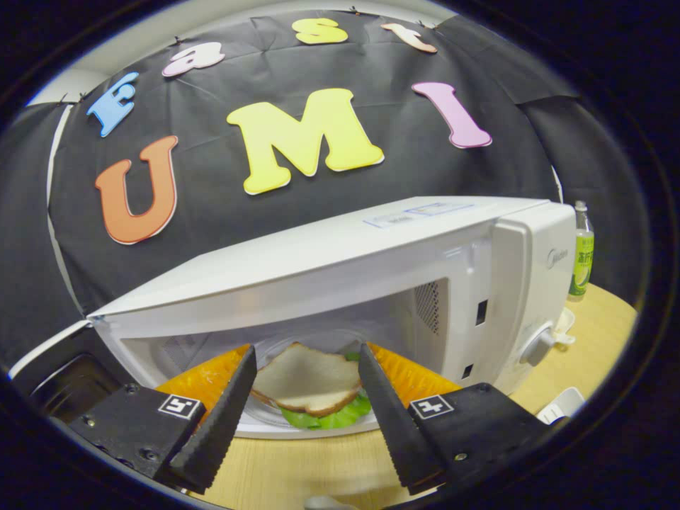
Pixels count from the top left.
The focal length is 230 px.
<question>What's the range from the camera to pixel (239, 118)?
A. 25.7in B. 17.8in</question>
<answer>B</answer>
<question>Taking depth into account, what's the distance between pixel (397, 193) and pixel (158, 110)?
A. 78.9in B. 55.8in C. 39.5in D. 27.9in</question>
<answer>D</answer>
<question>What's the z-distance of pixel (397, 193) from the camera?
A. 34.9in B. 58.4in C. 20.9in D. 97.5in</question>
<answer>C</answer>
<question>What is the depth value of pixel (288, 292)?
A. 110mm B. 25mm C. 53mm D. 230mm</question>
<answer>A</answer>
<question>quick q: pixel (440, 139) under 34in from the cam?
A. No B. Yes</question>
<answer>B</answer>
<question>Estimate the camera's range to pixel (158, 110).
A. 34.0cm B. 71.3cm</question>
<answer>A</answer>
